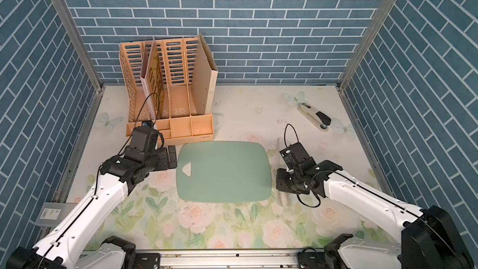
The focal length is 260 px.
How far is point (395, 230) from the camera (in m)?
0.458
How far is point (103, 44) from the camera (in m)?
1.091
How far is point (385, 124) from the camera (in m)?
0.978
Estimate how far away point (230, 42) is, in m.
1.086
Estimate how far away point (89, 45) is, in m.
1.106
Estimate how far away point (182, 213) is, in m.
0.855
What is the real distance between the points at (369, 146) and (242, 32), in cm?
71.4
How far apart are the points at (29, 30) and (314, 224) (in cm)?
109.9
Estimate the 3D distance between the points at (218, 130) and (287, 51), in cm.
46.2
